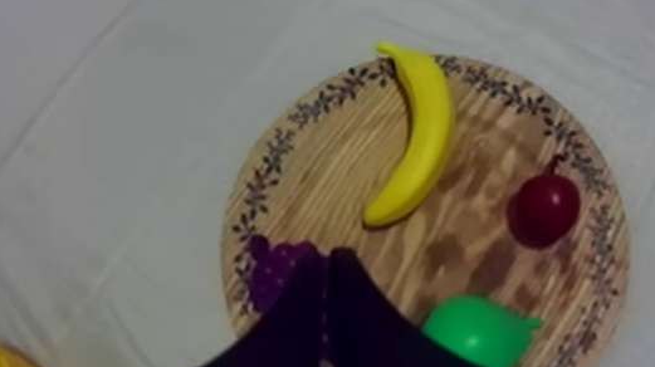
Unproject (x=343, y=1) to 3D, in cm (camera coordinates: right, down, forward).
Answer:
(1.7, -18.6, 47.5)

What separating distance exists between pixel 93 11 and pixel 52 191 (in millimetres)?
218

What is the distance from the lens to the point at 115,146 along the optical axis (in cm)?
46.2

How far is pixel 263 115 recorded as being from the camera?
17.46 inches

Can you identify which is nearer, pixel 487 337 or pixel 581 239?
pixel 487 337

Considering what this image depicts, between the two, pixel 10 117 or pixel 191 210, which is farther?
pixel 10 117

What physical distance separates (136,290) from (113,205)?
0.295 ft

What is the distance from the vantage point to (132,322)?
395 mm

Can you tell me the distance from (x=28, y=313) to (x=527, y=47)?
561 mm

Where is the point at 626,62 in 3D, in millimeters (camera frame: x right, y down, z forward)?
(289, -115, 393)

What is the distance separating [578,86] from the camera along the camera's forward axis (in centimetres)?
39.5

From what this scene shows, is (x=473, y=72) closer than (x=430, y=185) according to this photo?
No

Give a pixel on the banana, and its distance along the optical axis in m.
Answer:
[418, 138], 0.369 m

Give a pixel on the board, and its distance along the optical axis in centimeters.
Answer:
[317,174], 40.6 centimeters

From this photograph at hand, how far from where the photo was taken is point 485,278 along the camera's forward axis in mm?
358

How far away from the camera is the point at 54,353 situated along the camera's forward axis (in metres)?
0.398

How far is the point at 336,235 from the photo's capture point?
38.8 cm

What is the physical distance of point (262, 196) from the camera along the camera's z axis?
15.84 inches

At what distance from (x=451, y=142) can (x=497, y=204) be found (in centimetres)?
6.4

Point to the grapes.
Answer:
[272,273]
